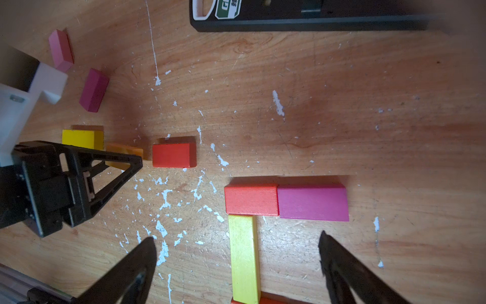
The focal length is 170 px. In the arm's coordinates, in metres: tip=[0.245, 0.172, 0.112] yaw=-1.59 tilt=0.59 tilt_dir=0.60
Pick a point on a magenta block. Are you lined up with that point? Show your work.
Magenta block: at (313, 201)
Where the gripper would land: (269, 202)
Gap right in the picture: about 0.041 m
Gap up in the picture: about 0.006 m
Picture right, in the arm's axes = (cos(yaw), sin(yaw)) = (cos(-1.59), sin(-1.59)) = (-0.019, -1.000)
Picture up, in the arm's axes = (-sin(yaw), cos(yaw)) = (1.000, -0.019)
Move = gap right * picture right + gap up * picture up = 0.041 * (-0.019, -1.000) + 0.006 * (1.000, -0.019) = (0.005, -0.041) m
New position = tip + move = (0.245, 0.172) + (0.005, -0.041) = (0.250, 0.131) m
Distance to move = sqrt(0.005^2 + (-0.041)^2) = 0.041 m
Lined up (within 0.02 m)? 0.041 >= 0.02, so no
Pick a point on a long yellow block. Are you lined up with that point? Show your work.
Long yellow block: at (244, 260)
Where the gripper would land: (269, 202)
Gap right in the picture: about -0.028 m
Gap up in the picture: about -0.062 m
Picture right, in the arm's axes = (cos(yaw), sin(yaw)) = (cos(-1.59), sin(-1.59)) = (-0.019, -1.000)
Picture up, in the arm's axes = (-sin(yaw), cos(yaw)) = (1.000, -0.019)
Move = gap right * picture right + gap up * picture up = -0.028 * (-0.019, -1.000) + (-0.062) * (1.000, -0.019) = (-0.061, 0.029) m
New position = tip + move = (0.245, 0.172) + (-0.061, 0.029) = (0.184, 0.201) m
Distance to move = sqrt((-0.061)^2 + 0.029^2) = 0.068 m
Lined up (within 0.02 m)? 0.068 >= 0.02, so no
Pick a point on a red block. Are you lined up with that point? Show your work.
Red block: at (250, 200)
Where the gripper would land: (269, 202)
Gap right in the picture: about -0.020 m
Gap up in the picture: about 0.001 m
Picture right, in the arm's axes = (cos(yaw), sin(yaw)) = (cos(-1.59), sin(-1.59)) = (-0.019, -1.000)
Picture up, in the arm's axes = (-sin(yaw), cos(yaw)) = (1.000, -0.019)
Move = gap right * picture right + gap up * picture up = -0.020 * (-0.019, -1.000) + 0.001 * (1.000, -0.019) = (0.001, 0.020) m
New position = tip + move = (0.245, 0.172) + (0.001, 0.020) = (0.246, 0.192) m
Distance to move = sqrt(0.001^2 + 0.020^2) = 0.02002 m
Lined up (within 0.02 m)? 0.02002 >= 0.02, so no
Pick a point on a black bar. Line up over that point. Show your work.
Black bar: at (308, 22)
Where the gripper would land: (269, 202)
Gap right in the picture: about 0.037 m
Gap up in the picture: about 0.164 m
Picture right, in the arm's axes = (cos(yaw), sin(yaw)) = (cos(-1.59), sin(-1.59)) = (-0.019, -1.000)
Picture up, in the arm's axes = (-sin(yaw), cos(yaw)) = (1.000, -0.019)
Move = gap right * picture right + gap up * picture up = 0.037 * (-0.019, -1.000) + 0.164 * (1.000, -0.019) = (0.163, -0.040) m
New position = tip + move = (0.245, 0.172) + (0.163, -0.040) = (0.408, 0.132) m
Distance to move = sqrt(0.163^2 + (-0.040)^2) = 0.168 m
Lined up already (within 0.02 m)? 0.168 >= 0.02, so no
